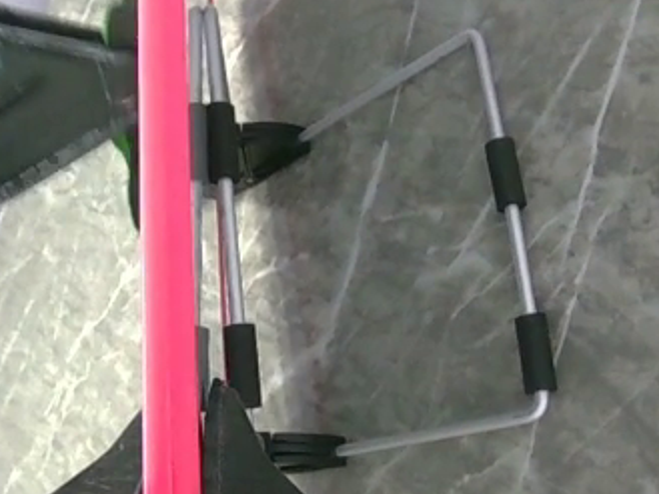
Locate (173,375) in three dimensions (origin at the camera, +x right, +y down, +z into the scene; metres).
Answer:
(-0.018, 0.015, 0.087)

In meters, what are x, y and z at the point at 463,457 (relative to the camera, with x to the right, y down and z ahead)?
(0.049, 0.078, 0.296)

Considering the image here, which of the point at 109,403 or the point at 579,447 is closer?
the point at 579,447

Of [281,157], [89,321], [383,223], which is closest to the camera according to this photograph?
[383,223]

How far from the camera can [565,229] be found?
0.280 meters

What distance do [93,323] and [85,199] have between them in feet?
0.323

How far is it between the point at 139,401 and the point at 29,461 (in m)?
0.189

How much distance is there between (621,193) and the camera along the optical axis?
0.268 m

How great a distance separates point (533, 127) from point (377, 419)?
5.13 inches

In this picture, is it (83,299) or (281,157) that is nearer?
(281,157)

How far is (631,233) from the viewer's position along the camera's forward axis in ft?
0.862

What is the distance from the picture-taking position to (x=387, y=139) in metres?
0.349

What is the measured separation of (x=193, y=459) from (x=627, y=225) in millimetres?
211

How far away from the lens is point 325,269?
36.7 cm

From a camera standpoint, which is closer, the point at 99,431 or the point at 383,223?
the point at 383,223

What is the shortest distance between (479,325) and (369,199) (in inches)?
3.20

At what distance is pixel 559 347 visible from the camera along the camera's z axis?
27.5 cm

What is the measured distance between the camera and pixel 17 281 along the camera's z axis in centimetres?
66.3

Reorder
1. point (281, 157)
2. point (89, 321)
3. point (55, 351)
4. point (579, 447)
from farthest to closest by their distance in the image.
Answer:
1. point (55, 351)
2. point (89, 321)
3. point (281, 157)
4. point (579, 447)

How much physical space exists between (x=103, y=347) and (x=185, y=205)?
455 millimetres

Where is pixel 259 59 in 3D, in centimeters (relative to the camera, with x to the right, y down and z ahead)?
(-3.8, -10.0, 42.8)

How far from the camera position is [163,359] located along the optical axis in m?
0.088

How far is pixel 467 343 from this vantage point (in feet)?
0.993
